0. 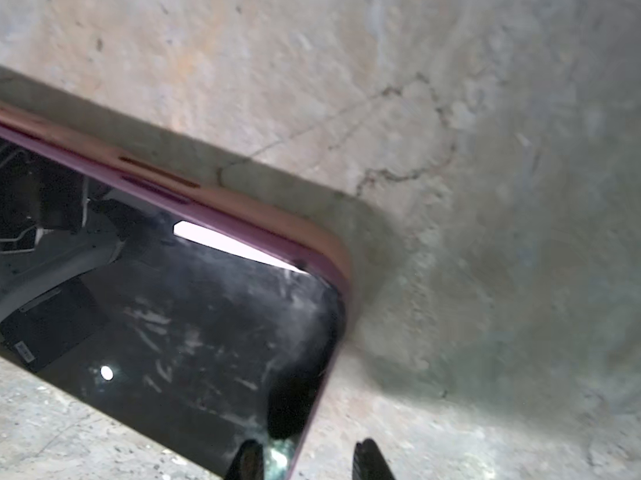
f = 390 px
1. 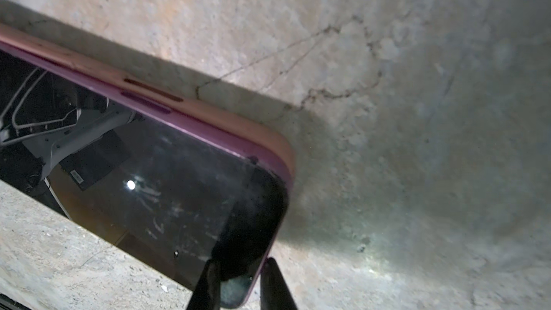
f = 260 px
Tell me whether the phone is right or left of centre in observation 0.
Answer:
left
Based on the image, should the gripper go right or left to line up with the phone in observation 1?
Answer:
left
